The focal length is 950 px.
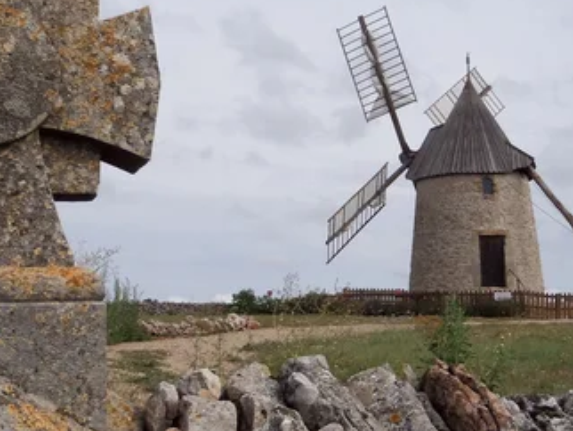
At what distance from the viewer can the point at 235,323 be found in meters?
21.4

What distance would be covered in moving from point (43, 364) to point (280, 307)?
23.3 m

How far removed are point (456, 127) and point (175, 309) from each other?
37.6ft

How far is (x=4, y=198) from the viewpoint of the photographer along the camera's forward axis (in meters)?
4.47

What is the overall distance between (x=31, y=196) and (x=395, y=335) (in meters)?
13.8

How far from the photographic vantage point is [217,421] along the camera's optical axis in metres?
4.11

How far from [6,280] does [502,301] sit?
86.1 ft

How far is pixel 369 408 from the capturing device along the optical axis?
4837 mm

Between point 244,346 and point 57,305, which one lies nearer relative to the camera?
point 57,305

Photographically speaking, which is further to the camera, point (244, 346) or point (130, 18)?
point (244, 346)

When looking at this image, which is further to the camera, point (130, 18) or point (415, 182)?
point (415, 182)

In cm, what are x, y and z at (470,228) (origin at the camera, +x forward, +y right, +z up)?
(3099, 603, -43)

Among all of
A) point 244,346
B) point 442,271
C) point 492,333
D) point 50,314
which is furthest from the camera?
point 442,271

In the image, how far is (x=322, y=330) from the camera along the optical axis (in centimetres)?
2006

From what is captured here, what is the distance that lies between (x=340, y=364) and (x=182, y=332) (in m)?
7.81

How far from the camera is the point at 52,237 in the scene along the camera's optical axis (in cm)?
451

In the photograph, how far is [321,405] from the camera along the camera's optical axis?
4.48 m

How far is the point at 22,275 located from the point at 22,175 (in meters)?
0.52

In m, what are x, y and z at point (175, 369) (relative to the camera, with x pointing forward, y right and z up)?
(12.86, -1.50, -2.07)

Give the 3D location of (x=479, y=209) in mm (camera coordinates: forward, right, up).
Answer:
(30942, 6321, 207)

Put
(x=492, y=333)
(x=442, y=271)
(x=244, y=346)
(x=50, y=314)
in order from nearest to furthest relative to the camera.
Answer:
(x=50, y=314)
(x=244, y=346)
(x=492, y=333)
(x=442, y=271)

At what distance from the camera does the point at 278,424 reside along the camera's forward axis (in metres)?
4.16

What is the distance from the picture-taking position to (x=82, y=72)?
469 centimetres
